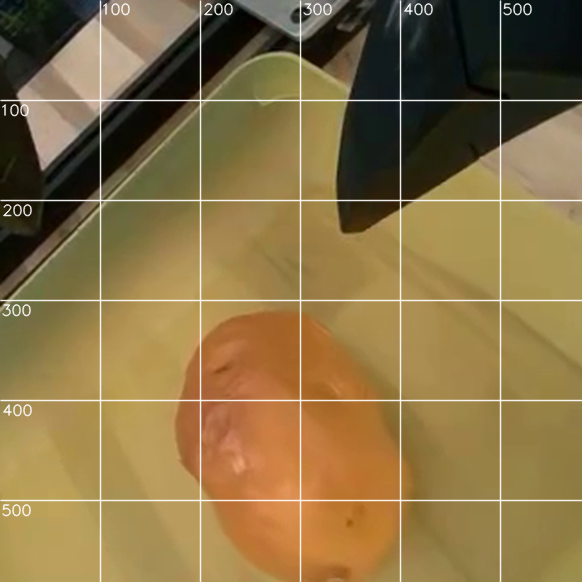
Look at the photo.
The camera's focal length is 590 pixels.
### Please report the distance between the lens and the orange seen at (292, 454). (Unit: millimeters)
156 mm

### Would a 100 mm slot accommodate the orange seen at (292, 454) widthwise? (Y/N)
Y

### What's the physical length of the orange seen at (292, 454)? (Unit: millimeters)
85 mm

